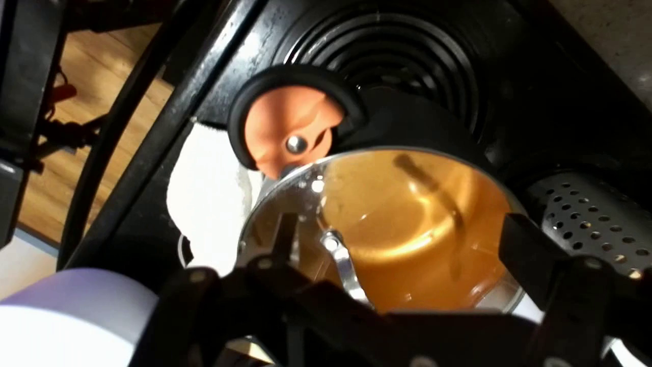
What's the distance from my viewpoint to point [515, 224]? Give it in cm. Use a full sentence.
The estimated depth of point [515, 224] from the camera is 14.8cm.

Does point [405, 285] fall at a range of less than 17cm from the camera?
No

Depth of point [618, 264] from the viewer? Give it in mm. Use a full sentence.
The depth of point [618, 264] is 270mm.

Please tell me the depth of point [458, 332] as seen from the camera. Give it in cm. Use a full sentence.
Point [458, 332] is at a depth of 8.9cm.

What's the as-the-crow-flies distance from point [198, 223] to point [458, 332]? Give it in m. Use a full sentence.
As the crow flies, point [198, 223] to point [458, 332] is 0.338m.

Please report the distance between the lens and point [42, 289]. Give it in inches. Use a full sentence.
Point [42, 289] has a depth from the camera of 14.9in.

